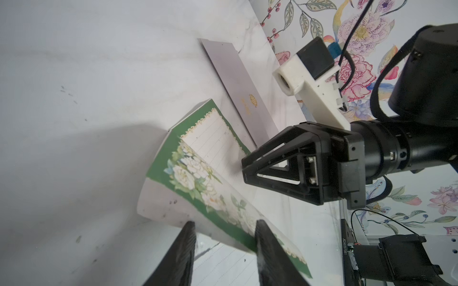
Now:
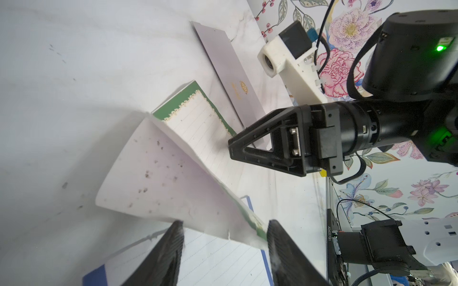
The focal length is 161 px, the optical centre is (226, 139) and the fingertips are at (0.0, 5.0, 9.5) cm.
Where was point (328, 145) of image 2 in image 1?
[350, 179]
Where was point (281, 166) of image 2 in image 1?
[297, 193]
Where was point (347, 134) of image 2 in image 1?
[371, 157]
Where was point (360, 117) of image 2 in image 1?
[386, 139]
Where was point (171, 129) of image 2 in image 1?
[188, 146]
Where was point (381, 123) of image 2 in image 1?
[412, 146]
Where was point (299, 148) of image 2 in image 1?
[316, 177]
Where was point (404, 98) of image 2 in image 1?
[442, 123]
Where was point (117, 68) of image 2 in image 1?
[129, 98]
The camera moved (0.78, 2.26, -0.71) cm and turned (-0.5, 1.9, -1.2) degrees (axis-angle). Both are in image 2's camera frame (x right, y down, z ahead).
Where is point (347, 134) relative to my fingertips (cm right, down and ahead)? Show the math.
Match in image 1: (371, 157)
Lens distortion: small
Without the rotation = (371, 157) rotated by (0.5, -1.9, 1.2) degrees = (361, 158)
Disparity in y = 158 − 134 = 24 px
Pixels from centre = 158 − 139 = 19 px
Depth = (focal length × move down − pixels from centre × move ahead) / disparity = (161 × 2.26 − 19 × (-0.71)) / 24 = (363.86 − (-13.49)) / 24 = 377.35 / 24 = 15.7 cm
Right of the camera = (x − centre x) × depth / focal length = (347 − 226) × 15.7 / 161 = 11.8 cm
Down from the camera = (y − centre y) × depth / focal length = (134 − 139) × 15.7 / 161 = -0.5 cm
From the fingertips = (right, down, depth) − fingertips = (11.8, -0.5, 15.7) − (0.0, 5.0, 9.5) = (11.8, -5.5, 6.2) cm
Between the fingers? no
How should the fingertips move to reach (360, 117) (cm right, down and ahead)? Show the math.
Match in image 1: (386, 139)
Lens distortion: small
Without the rotation = (386, 139) rotated by (0.5, -1.9, 1.2) degrees = (376, 141)
Disparity in y = 141 − 117 = 24 px
Pixels from centre = 141 − 139 = 2 px
Depth = (focal length × move down − pixels from centre × move ahead) / disparity = (161 × 2.26 − 2 × (-0.71)) / 24 = (363.86 − (-1.42)) / 24 = 365.28 / 24 = 15.2 cm
Right of the camera = (x − centre x) × depth / focal length = (360 − 226) × 15.2 / 161 = 12.7 cm
Down from the camera = (y − centre y) × depth / focal length = (117 − 139) × 15.2 / 161 = -2.1 cm
From the fingertips = (right, down, depth) − fingertips = (12.7, -2.1, 15.2) − (0.0, 5.0, 9.5) = (12.7, -7.1, 5.7) cm
Between the fingers? no
